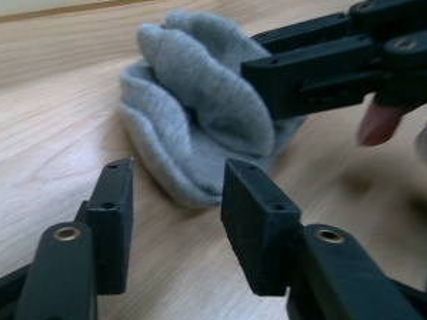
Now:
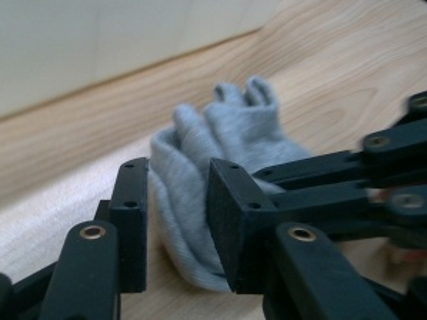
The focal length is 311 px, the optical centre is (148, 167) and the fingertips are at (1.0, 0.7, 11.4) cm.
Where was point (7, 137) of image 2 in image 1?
out of view
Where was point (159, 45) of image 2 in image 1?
out of view
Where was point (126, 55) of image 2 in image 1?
out of view
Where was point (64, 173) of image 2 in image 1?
[36, 78]
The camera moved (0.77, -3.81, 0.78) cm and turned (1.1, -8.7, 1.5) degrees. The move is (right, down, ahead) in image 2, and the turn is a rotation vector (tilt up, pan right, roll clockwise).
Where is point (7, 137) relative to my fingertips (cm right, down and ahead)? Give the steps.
Match in image 1: out of view, so can't triangulate
Estimated depth ≈ 14.0 cm
Right of the camera = (x − centre x) × depth / focal length = (7 − 148) × 14.0 / 311 = -6.3 cm
Down from the camera = (y − centre y) × depth / focal length = (137 − 167) × 14.0 / 311 = -1.4 cm
Offset = (right, down, depth) − fingertips = (-6.3, -1.4, 14.0) − (1.0, 0.7, 11.4) = (-7.3, -2.1, 2.6) cm
If I closed now, would that point be between the fingertips? no
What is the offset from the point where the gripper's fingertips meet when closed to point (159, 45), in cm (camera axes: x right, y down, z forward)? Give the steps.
Match in image 1: out of view, so can't triangulate
Estimated depth ≈ 17.0 cm
Right of the camera = (x − centre x) × depth / focal length = (159 − 148) × 17.0 / 311 = 0.6 cm
Down from the camera = (y − centre y) × depth / focal length = (45 − 167) × 17.0 / 311 = -6.7 cm
Offset = (right, down, depth) − fingertips = (0.6, -6.7, 17.0) − (1.0, 0.7, 11.4) = (-0.4, -7.4, 5.6) cm
If I closed now, would that point be between the fingertips? no
